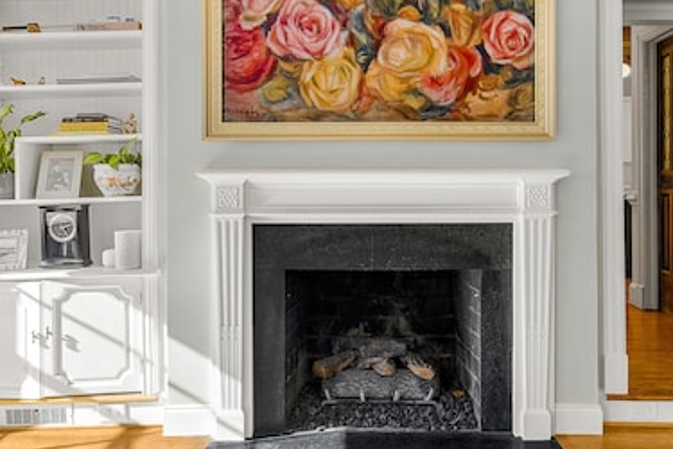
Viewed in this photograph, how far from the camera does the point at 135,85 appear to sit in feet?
12.8

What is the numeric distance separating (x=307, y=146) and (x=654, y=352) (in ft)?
8.59

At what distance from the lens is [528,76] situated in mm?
3618

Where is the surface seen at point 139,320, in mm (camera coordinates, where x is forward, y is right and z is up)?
(3945, -951, -460)

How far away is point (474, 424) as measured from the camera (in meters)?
3.75

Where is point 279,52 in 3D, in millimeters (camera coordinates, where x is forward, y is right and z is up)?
(3668, -264, 792)

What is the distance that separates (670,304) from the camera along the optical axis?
6150 millimetres

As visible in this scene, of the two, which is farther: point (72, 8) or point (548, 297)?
point (72, 8)

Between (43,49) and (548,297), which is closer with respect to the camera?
(548,297)

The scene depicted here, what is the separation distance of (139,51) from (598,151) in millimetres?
2402

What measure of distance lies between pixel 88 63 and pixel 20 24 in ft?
1.39

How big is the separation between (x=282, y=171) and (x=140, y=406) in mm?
1347

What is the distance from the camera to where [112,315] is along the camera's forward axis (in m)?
3.94

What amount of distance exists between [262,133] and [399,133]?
0.63 meters

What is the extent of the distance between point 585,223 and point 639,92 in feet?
10.3

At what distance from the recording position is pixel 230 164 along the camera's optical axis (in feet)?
12.2

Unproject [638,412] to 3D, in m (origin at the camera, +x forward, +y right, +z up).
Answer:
(3.79, 1.43, -0.89)

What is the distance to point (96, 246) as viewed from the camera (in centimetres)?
432

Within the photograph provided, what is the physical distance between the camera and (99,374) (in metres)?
3.96

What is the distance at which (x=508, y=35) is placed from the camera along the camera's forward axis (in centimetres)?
361
